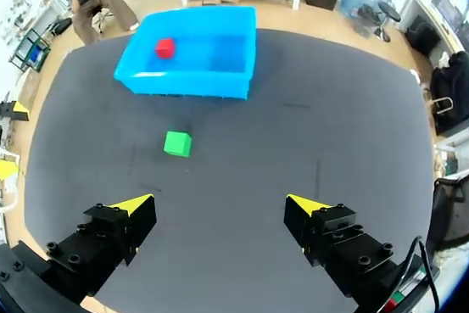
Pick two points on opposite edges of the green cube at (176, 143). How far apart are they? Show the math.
Physical size ~ 3.5 cm
Edge pixels: (175, 156), (179, 131)
Size in pixels = sqrt((179 - 175)**2 + (156 - 131)**2) = 25 px
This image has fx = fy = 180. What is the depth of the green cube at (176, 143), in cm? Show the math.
Depth = focal length * physical size / size in pixels = 180 * 3.5 / 25 = 25.2 cm
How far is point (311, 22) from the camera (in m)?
1.254
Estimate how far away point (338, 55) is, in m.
0.301
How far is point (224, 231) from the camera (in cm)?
23.4
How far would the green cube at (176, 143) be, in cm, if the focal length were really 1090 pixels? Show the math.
Depth = focal length * physical size / size in pixels = 1090 * 3.5 / 25 = 152.6 cm
